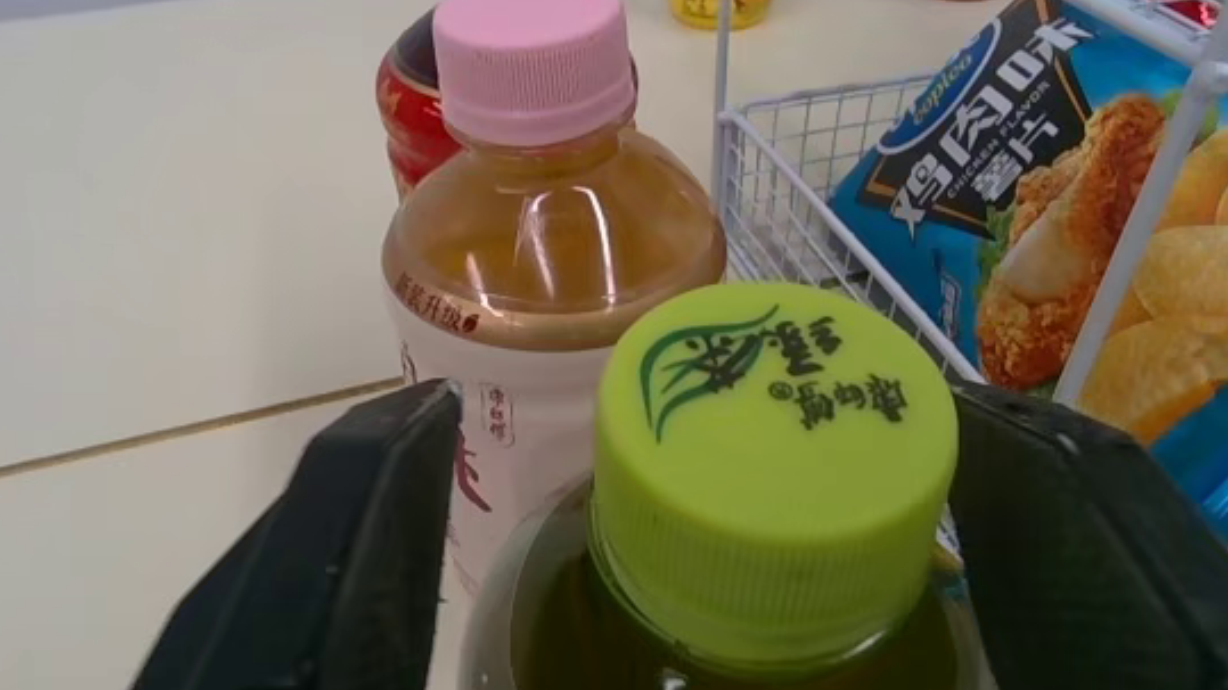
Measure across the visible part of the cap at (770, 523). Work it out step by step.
Actual span ≈ 3.3 cm
Opposite edges: (761, 663), (786, 286)
Apparent span = √((786 - 761)² + (663 - 286)²) = 378 px
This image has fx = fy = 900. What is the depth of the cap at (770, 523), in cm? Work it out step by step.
Distance = focal length · actual span / apparent span = 900 · 3.3 / 378 = 7.9 cm
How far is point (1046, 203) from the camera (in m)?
0.221
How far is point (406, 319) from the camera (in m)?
0.149
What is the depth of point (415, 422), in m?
0.087
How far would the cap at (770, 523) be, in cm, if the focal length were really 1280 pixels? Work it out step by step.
Distance = focal length · actual span / apparent span = 1280 · 3.3 / 378 = 11.2 cm
